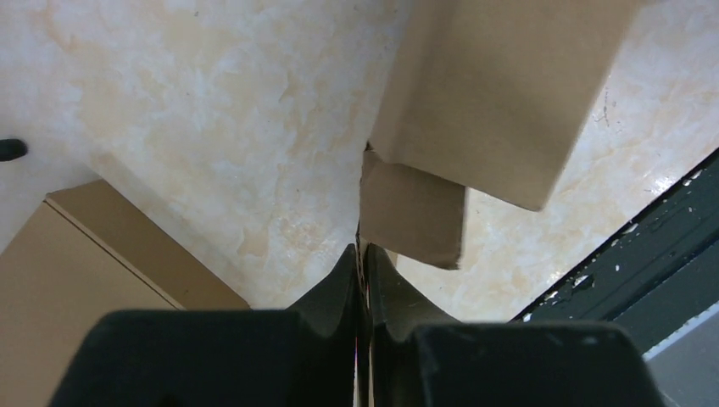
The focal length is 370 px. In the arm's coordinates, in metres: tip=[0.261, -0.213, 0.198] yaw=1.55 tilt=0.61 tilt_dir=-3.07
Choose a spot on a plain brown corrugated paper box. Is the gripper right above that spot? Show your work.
Plain brown corrugated paper box: pixel (498, 131)
Going straight down, the gripper lands at: (378, 172)
Offset right in the picture ~ 0.040 m
Offset up in the picture ~ 0.050 m
Picture right, in the arm's axes = (cos(yaw), sin(yaw)) = (cos(1.55), sin(1.55)) = (0.021, 1.000)
Picture up, in the arm's axes = (-sin(yaw), cos(yaw)) = (-1.000, 0.021)
Move = offset right * picture right + offset up * picture up = 0.040 * (0.021, 1.000) + 0.050 * (-1.000, 0.021) = (-0.049, 0.041) m
Target = tip + move = (0.261, -0.213) + (-0.049, 0.041) = (0.212, -0.172) m
Length of the move = sqrt((-0.049)**2 + 0.041**2) = 0.064 m
Lined up (within 0.02 m)? 0.064 >= 0.02, so no
